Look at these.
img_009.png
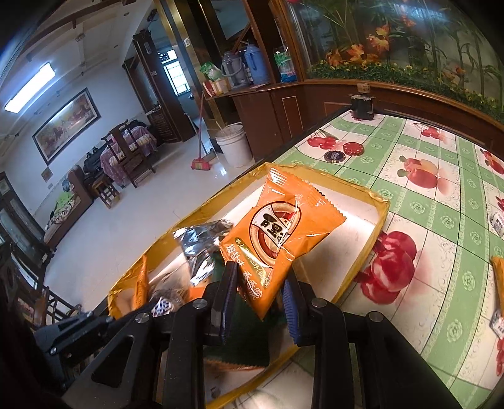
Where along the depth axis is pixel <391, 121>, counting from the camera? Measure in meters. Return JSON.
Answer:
{"answer_m": 0.351}
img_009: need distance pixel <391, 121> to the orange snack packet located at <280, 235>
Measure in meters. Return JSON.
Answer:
{"answer_m": 0.471}
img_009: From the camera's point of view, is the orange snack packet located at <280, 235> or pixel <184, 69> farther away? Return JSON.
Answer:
{"answer": "pixel <184, 69>"}
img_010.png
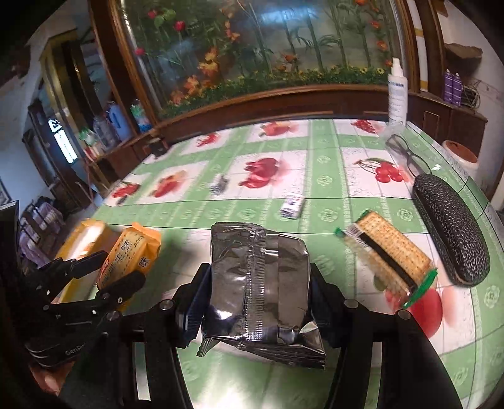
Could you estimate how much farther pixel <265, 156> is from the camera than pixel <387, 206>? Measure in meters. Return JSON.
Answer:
{"answer_m": 0.150}
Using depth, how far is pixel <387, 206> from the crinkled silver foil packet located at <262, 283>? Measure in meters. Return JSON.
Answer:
{"answer_m": 0.193}
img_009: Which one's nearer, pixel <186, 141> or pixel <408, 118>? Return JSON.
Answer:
{"answer": "pixel <408, 118>"}
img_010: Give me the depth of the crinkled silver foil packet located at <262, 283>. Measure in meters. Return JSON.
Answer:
{"answer_m": 0.098}
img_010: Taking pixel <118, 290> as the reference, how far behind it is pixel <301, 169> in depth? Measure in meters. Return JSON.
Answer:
{"answer_m": 0.176}
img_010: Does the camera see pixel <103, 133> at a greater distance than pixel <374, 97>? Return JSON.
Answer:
{"answer": true}
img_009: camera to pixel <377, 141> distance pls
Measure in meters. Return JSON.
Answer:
{"answer_m": 0.303}
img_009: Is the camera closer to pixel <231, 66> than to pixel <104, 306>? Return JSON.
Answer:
{"answer": false}
